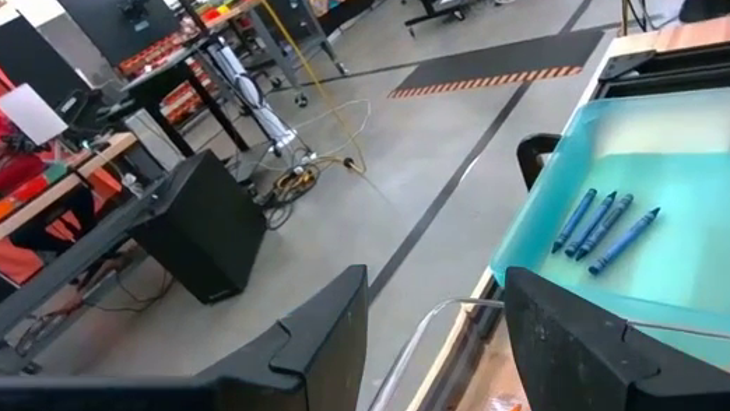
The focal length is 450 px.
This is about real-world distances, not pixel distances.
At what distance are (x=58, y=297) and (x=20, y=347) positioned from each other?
13.18 inches

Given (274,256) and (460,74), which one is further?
(460,74)

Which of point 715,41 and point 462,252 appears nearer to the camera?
point 715,41

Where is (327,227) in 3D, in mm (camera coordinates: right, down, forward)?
(-190, 115, 2413)

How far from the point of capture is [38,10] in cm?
404.1

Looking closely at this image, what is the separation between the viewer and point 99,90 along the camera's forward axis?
110.81 inches

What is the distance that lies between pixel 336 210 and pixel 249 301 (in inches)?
25.73

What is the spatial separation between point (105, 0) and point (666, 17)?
3.11m

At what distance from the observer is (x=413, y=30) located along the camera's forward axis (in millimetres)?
4387

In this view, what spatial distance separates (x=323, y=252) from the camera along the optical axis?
2.26 metres

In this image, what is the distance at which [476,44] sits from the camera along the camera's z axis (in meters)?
3.36

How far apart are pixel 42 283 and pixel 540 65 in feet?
9.38

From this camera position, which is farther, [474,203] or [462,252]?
[474,203]

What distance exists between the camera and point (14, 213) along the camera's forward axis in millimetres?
2205

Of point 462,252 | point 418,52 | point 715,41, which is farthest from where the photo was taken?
point 418,52

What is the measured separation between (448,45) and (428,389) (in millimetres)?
3601

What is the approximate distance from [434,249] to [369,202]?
0.62 metres

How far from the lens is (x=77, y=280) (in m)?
2.74

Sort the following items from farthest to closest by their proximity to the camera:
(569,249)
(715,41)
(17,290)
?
(17,290), (715,41), (569,249)

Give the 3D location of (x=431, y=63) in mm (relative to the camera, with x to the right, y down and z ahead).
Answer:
(520, -1100, 3485)

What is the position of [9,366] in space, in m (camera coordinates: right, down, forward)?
(-1.745, 0.795, 2.335)

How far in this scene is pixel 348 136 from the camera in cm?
319.4

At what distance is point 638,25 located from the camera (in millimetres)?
933
